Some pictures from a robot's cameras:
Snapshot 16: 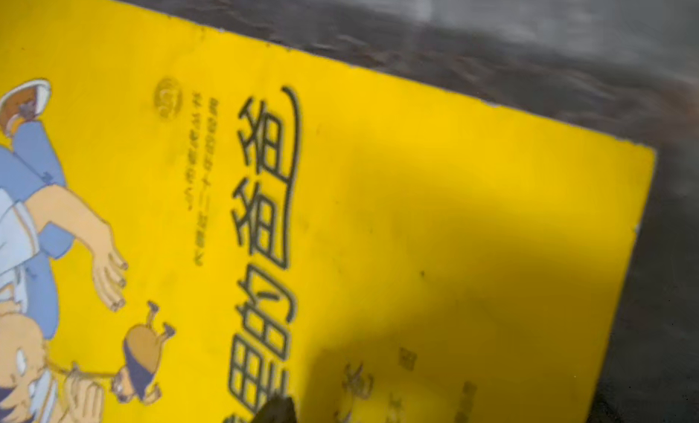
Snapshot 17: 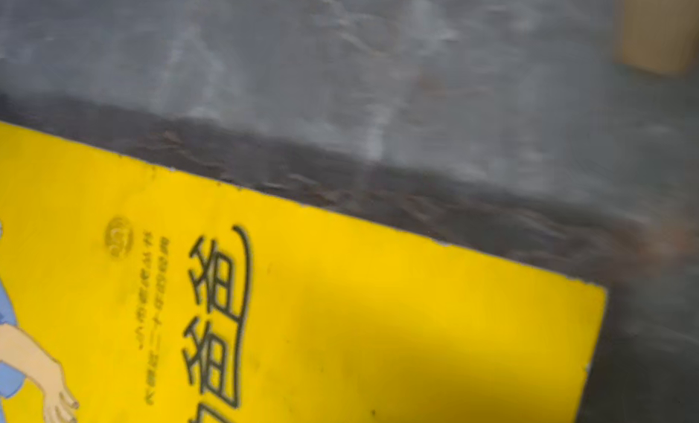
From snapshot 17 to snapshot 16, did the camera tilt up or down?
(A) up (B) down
(B)
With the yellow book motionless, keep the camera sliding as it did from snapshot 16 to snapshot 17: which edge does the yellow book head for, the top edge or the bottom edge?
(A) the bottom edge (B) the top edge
(A)
